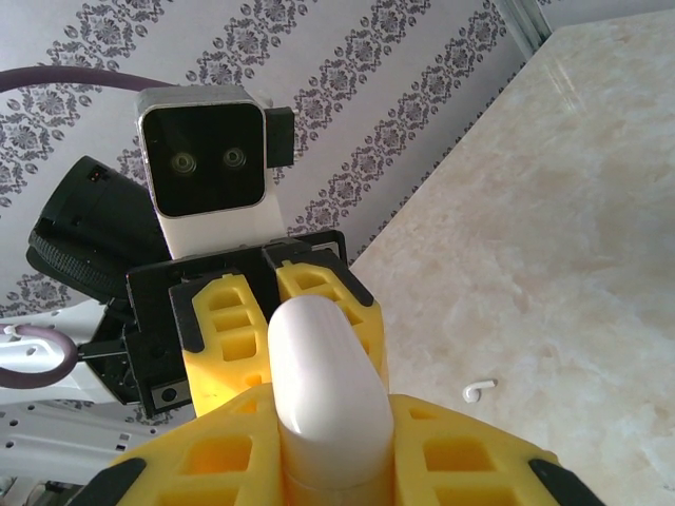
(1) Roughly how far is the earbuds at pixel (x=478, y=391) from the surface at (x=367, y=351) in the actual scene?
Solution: 332 millimetres
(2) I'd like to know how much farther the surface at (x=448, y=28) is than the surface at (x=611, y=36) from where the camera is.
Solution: 114 millimetres
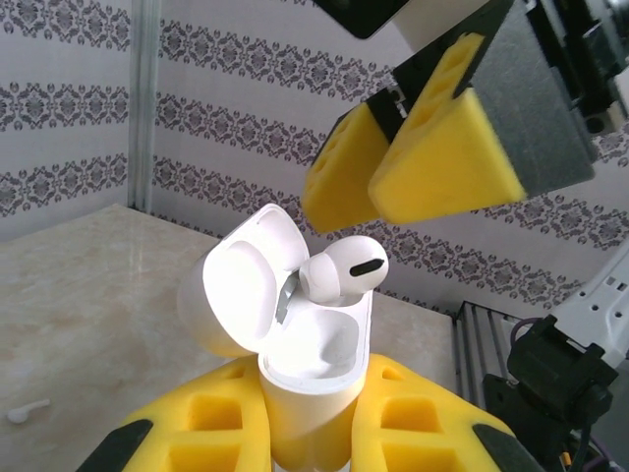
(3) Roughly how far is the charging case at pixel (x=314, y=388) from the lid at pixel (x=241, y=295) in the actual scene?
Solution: 23 millimetres
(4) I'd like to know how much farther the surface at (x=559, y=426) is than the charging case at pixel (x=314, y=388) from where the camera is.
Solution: 326 millimetres
